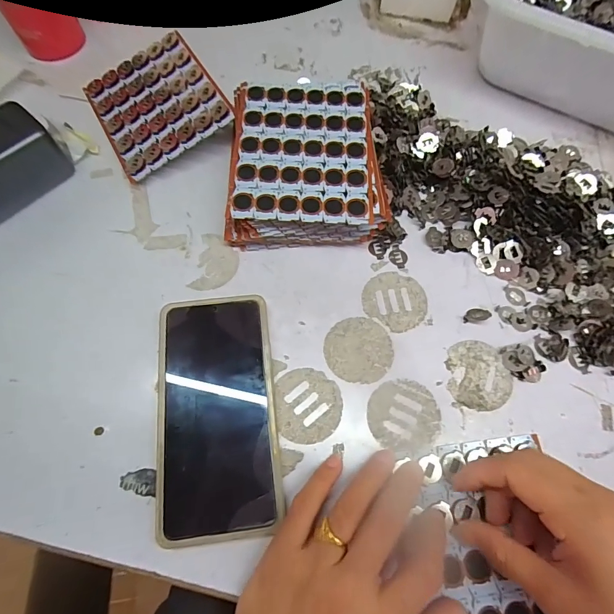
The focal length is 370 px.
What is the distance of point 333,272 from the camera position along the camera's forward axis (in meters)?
0.321

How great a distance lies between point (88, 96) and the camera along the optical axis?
386 mm

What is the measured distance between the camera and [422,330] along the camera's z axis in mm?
303

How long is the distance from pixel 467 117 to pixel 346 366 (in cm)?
30.5

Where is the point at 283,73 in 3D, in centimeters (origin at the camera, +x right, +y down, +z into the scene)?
(-2.6, -25.9, 41.1)

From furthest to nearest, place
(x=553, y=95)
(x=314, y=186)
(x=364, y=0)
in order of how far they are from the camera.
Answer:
1. (x=364, y=0)
2. (x=553, y=95)
3. (x=314, y=186)

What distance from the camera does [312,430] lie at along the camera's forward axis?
0.272m

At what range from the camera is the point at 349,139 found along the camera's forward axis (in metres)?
0.324

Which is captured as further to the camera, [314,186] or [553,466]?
[314,186]

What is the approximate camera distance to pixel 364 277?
1.050 feet

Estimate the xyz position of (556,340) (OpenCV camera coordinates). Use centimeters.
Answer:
(20.3, 2.7, 30.0)

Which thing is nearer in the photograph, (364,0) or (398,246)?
(398,246)

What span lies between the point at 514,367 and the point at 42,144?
0.435 metres

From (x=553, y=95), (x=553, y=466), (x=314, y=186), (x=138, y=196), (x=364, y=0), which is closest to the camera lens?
(x=553, y=466)

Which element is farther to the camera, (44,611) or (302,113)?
(44,611)

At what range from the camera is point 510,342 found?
301 mm

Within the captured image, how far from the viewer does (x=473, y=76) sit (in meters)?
0.416

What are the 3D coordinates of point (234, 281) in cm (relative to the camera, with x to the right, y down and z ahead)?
(-6.2, -2.1, 31.4)

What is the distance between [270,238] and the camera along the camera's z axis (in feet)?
1.027

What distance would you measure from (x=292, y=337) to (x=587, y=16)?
524 mm

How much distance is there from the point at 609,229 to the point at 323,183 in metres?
0.254

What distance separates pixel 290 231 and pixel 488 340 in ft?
0.609

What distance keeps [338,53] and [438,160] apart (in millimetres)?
194
